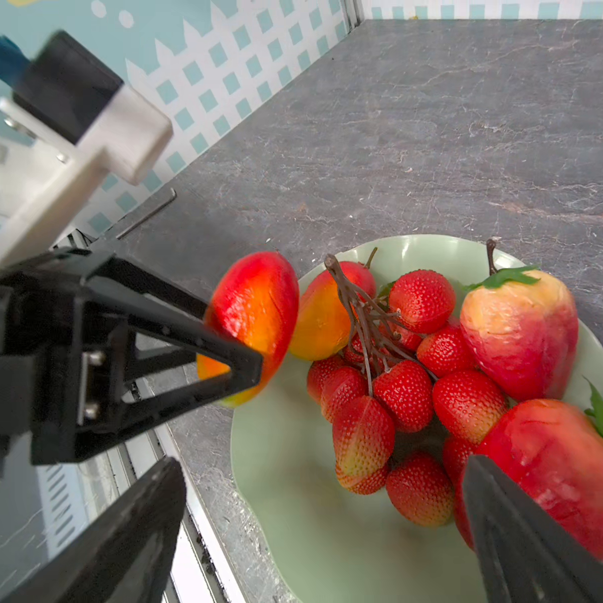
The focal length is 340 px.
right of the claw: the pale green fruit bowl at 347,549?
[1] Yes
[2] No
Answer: 1
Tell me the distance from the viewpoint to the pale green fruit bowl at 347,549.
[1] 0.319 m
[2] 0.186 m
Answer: 2
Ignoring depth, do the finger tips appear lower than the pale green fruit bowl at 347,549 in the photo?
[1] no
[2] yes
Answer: 1
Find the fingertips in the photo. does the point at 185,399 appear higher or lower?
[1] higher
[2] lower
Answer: 1
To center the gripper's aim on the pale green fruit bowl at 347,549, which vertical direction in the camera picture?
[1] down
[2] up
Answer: 1
